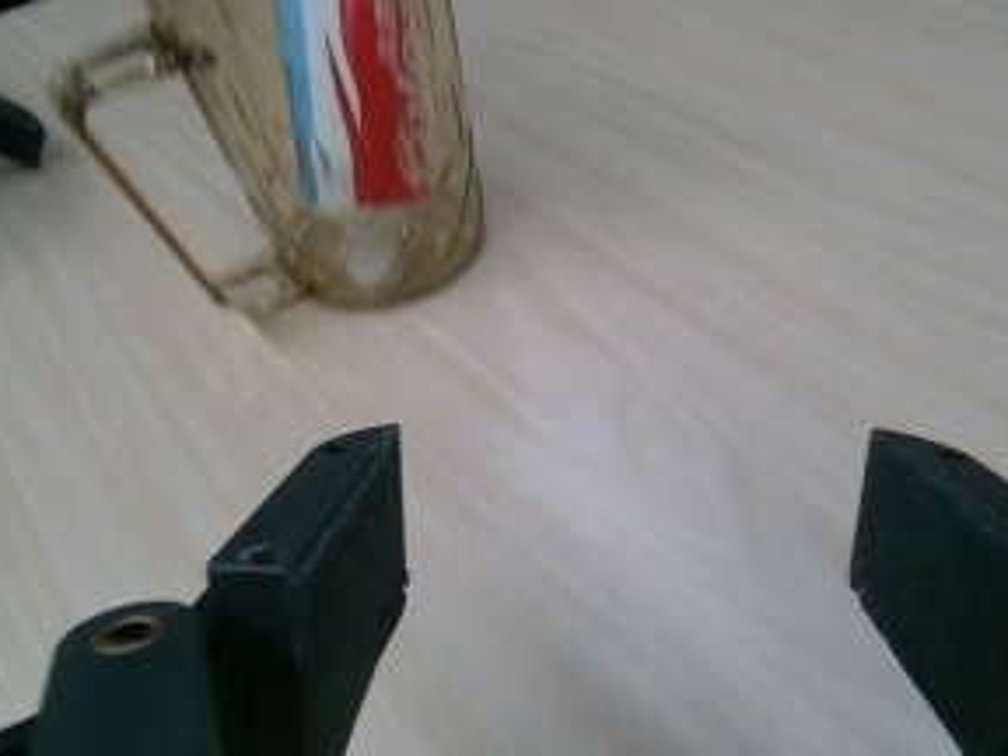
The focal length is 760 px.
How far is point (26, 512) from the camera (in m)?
0.210
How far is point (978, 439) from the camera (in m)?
0.195
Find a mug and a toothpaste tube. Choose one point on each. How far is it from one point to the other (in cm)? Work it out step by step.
Mug: at (323, 78), depth ≈ 18.7 cm
Toothpaste tube: at (341, 36), depth ≈ 18.1 cm
Offset in the image plane ≈ 1.0 cm
Depth offset = 18.7 − 18.1 = 0.6 cm
Straight-line distance = √(offset in the image plane² + depth offset²) = √(1.0² + 0.6²) = 1.2 cm
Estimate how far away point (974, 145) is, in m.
0.273
